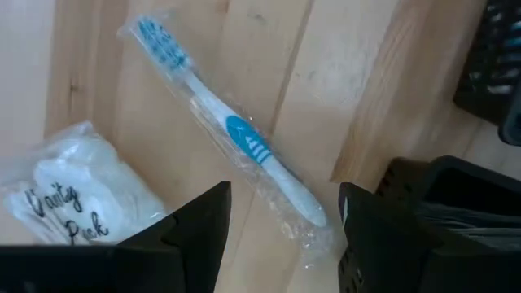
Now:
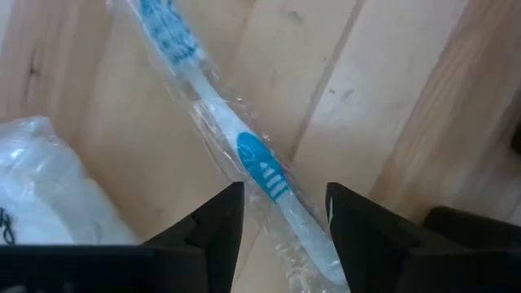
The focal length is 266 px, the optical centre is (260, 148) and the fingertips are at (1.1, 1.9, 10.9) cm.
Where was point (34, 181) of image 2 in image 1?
[88, 167]
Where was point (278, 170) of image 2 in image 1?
[261, 141]
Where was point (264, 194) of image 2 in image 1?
[252, 160]
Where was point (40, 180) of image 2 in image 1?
[91, 165]
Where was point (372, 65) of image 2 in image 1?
[328, 49]
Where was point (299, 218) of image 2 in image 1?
[281, 176]
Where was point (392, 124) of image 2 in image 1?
[352, 94]
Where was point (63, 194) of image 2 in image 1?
[108, 174]
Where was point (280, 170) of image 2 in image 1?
[262, 141]
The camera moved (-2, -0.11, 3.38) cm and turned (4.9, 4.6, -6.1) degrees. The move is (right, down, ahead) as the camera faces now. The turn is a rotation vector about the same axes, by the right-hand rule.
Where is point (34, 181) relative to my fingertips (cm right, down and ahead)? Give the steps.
In image 1: (88, 167)
Lens distortion: small
Corrected for the turn = (88, 167) rotated by (-4.9, -4.6, 6.1) degrees = (52, 171)
Parallax in x = 52 - 34 = 18 px
Pixels from centre = 52 - 260 = -208 px
Depth = (focal length * move right - pixels from centre * move ahead) / parallax = (266 * (-2) - (-208) * 3.38) / 18 = (-532 - (-703.04)) / 18 = 171.04 / 18 = 9.5 cm
Right of the camera = (x - centre x) * depth / focal length = (34 - 260) * 9.5 / 266 = -8.1 cm
Down from the camera = (y - centre y) * depth / focal length = (181 - 148) * 9.5 / 266 = 1.2 cm
From the fingertips = (right, down, depth) - fingertips = (-8.1, 1.2, 9.5) - (1.1, 1.9, 10.9) = (-9.2, -0.7, -1.4) cm
If I closed now, would that point be between the fingertips? no
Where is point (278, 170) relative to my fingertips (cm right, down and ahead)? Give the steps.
In image 1: (261, 141)
Lens distortion: small
Corrected for the turn = (261, 141) rotated by (-4.9, -4.6, 6.1) degrees = (239, 163)
Parallax in x = 239 - 278 = -39 px
Pixels from centre = 239 - 260 = -21 px
Depth = (focal length * move right - pixels from centre * move ahead) / parallax = (266 * (-2) - (-21) * 3.38) / (-39) = (-532 - (-70.98)) / (-39) = -461.02 / (-39) = 11.8 cm
Right of the camera = (x - centre x) * depth / focal length = (278 - 260) * 11.8 / 266 = 0.8 cm
Down from the camera = (y - centre y) * depth / focal length = (170 - 148) * 11.8 / 266 = 1.0 cm
From the fingertips = (right, down, depth) - fingertips = (0.8, 1.0, 11.8) - (1.1, 1.9, 10.9) = (-0.3, -0.9, 0.9) cm
If I closed now, would that point be between the fingertips? maybe
